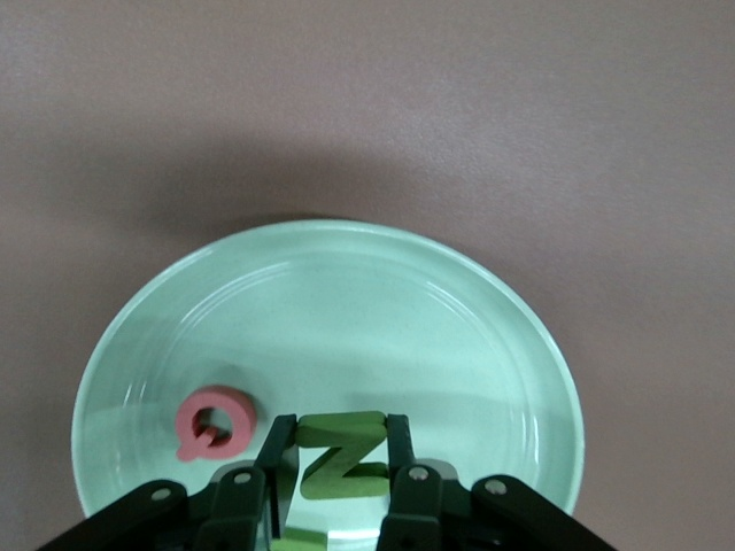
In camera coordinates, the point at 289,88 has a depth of 0.164 metres.
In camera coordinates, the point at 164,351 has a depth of 0.179 metres.
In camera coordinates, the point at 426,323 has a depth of 0.181 metres.
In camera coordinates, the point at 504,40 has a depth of 0.161 metres.
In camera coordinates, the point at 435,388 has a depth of 0.189 metres.
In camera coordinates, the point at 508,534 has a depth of 0.097 metres.
